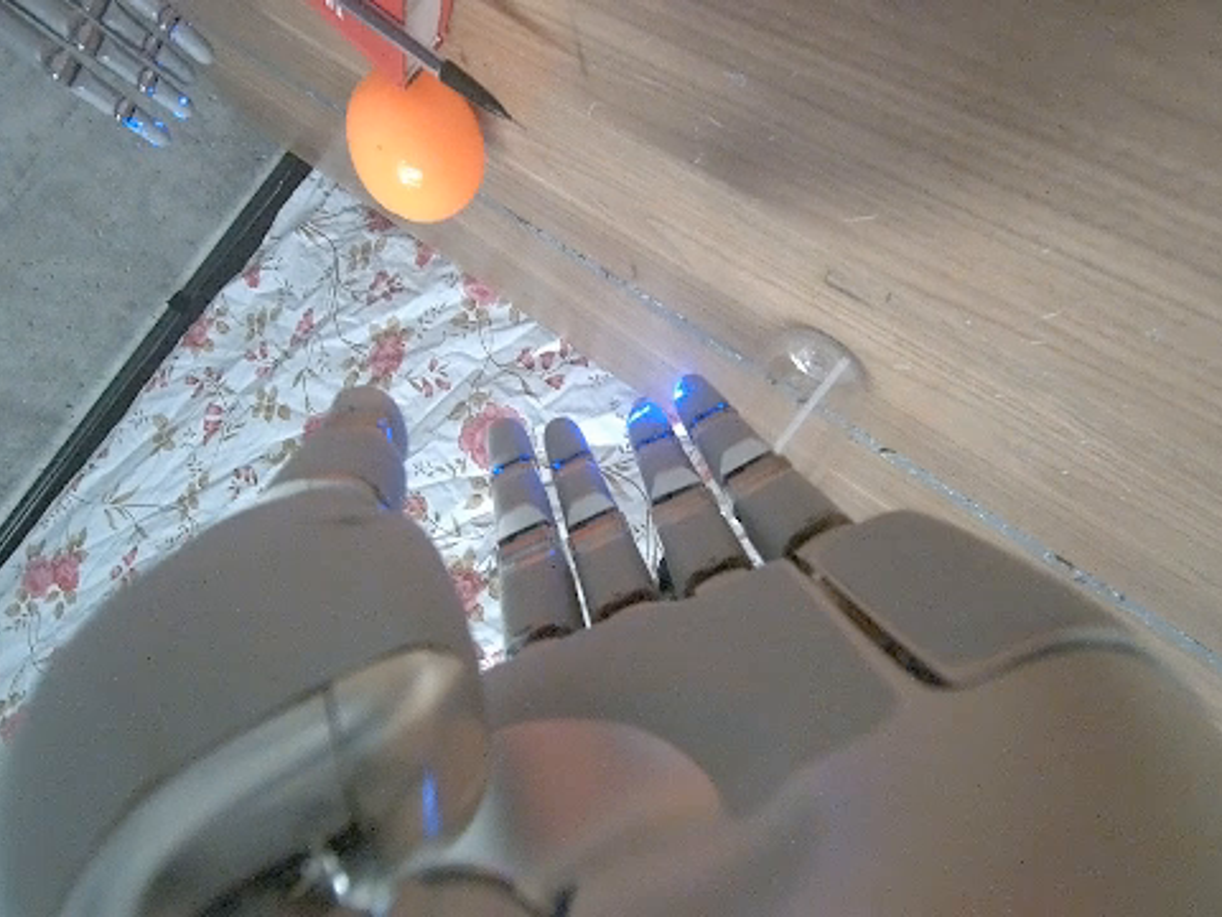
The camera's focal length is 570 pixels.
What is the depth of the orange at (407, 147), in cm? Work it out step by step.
Real span ≈ 7.1 cm
Edges: (350, 150), (482, 144)
Span in the image = sqrt((482 - 350)^2 + (150 - 144)^2) = 132 px
Depth = focal length * real span / span in the image = 570 * 7.1 / 132 = 30.7 cm
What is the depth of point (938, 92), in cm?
15.2
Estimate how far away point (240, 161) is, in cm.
85.5
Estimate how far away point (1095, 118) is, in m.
0.13
